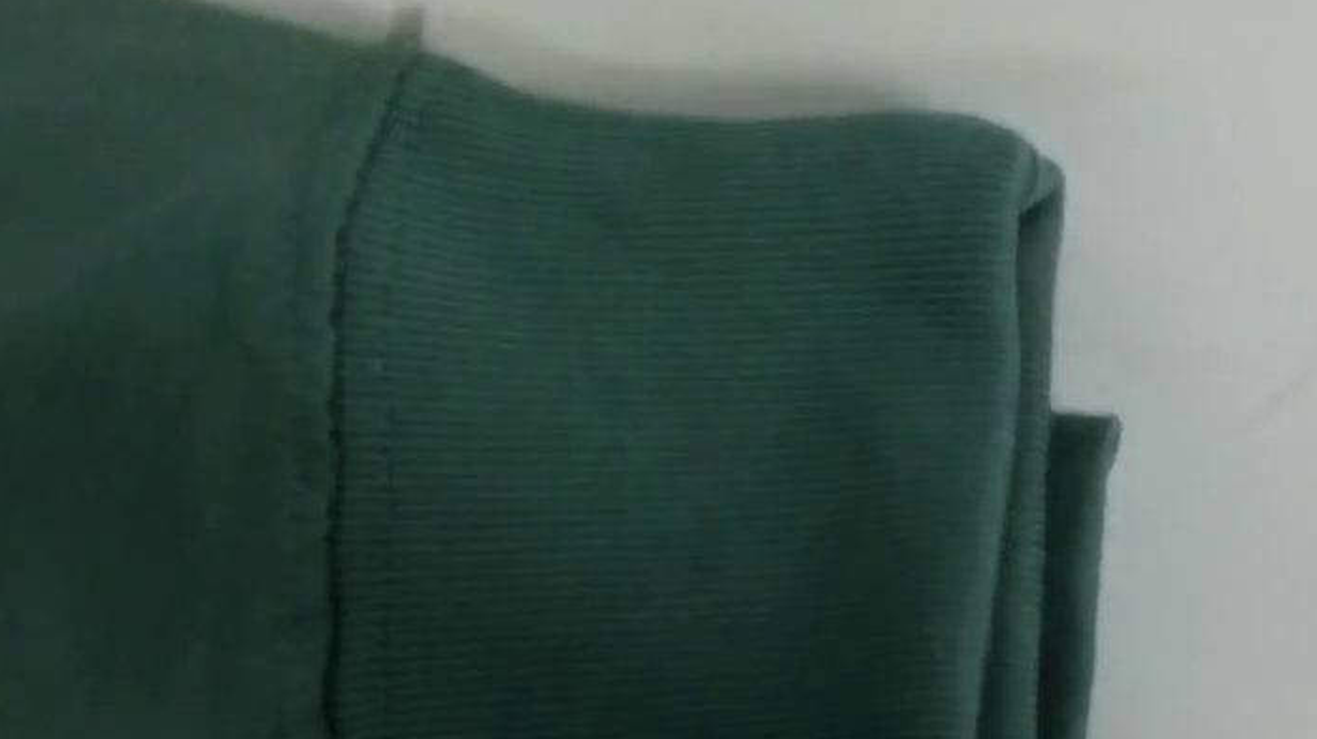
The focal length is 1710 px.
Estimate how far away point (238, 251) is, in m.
0.128
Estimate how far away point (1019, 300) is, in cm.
12.6
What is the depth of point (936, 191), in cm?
12.5
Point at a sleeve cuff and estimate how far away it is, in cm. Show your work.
Location: (687, 491)
Edge pixels: (339, 640), (1038, 676)
Size in pixels = √((1038 - 339)² + (676 - 640)²) = 700 px
Real size ≈ 5.1 cm
Depth = focal length × real size / size in pixels = 1710 × 5.1 / 700 = 12.5 cm
